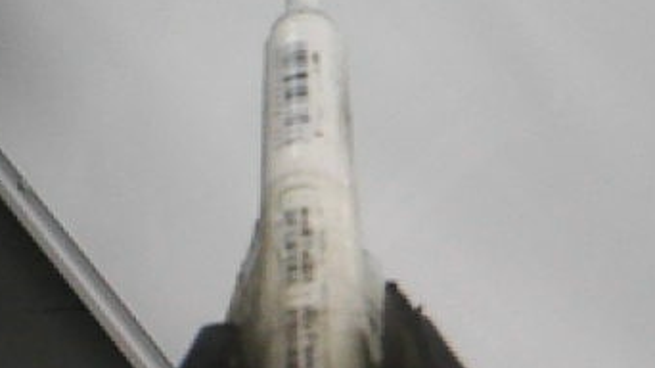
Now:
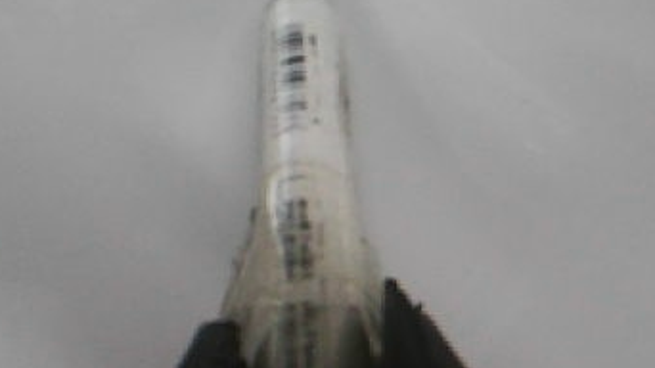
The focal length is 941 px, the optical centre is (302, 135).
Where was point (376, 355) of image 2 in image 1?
on the gripper
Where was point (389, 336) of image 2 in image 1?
on the gripper
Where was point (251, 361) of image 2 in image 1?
on the gripper
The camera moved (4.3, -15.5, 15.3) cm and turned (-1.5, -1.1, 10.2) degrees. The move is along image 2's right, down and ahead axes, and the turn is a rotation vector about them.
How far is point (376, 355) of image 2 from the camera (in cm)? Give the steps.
Match in image 1: it moves with the camera, so can't triangulate
Depth by eye ≈ 10.2 cm
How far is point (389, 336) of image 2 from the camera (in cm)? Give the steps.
Match in image 1: it moves with the camera, so can't triangulate
Depth by eye ≈ 10.6 cm
